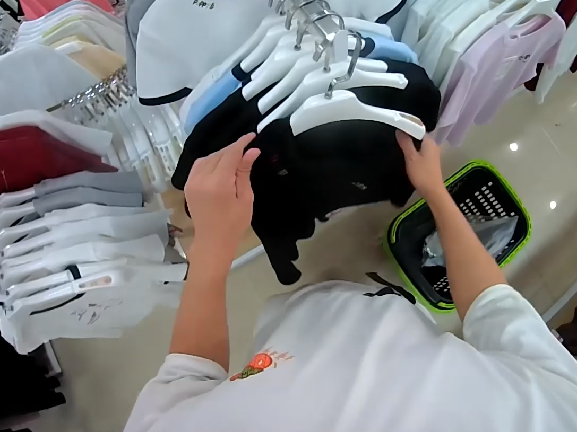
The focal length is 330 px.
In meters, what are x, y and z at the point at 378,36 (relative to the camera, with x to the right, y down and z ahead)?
(0.138, -0.293, 0.458)

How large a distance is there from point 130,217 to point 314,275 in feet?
3.028

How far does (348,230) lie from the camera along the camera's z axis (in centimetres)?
144.7

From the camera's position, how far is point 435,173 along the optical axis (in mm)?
488

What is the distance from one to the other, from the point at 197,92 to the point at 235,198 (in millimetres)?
235

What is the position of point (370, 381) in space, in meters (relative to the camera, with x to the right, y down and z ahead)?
(0.063, 0.139, 0.242)

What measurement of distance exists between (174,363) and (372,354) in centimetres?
25.2

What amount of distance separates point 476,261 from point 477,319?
0.085 metres

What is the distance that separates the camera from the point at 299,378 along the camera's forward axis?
0.259 meters

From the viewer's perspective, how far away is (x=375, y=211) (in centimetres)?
150.7

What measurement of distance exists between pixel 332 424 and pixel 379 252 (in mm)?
1224

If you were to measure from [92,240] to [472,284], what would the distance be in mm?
597

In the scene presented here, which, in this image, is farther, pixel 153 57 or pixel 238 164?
pixel 153 57

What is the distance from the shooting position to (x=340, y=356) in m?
0.288

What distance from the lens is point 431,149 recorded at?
497mm

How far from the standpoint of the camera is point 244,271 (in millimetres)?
1339

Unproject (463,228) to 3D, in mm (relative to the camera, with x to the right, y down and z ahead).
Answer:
(259, 22, 437)

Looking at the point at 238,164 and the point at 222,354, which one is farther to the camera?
the point at 222,354

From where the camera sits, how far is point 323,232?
1.461 m

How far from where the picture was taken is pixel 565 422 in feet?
0.475
